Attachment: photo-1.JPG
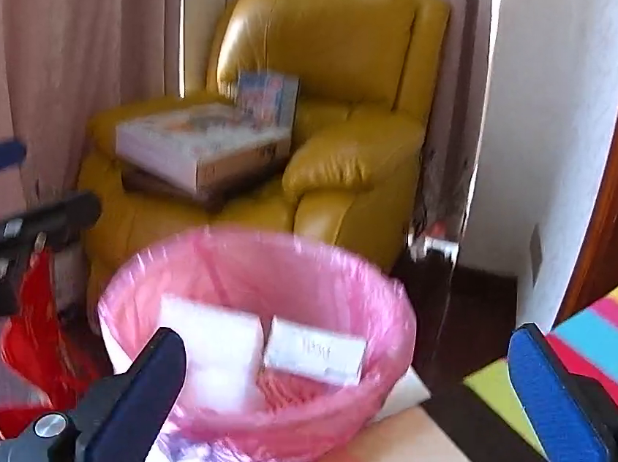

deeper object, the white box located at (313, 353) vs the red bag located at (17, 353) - the red bag
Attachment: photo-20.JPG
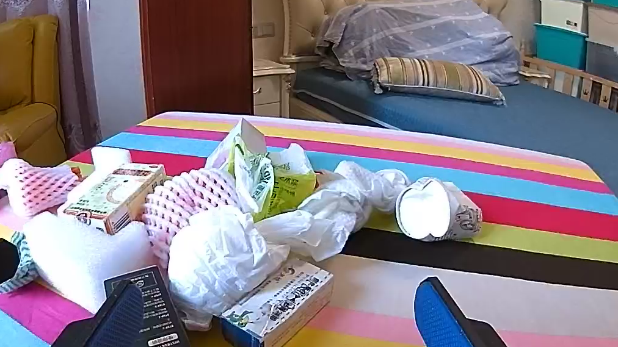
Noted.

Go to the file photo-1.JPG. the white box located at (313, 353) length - 7 centimeters
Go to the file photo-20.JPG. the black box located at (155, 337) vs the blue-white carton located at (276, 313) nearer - the black box
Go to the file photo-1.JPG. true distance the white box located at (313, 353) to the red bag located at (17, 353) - 70 centimeters
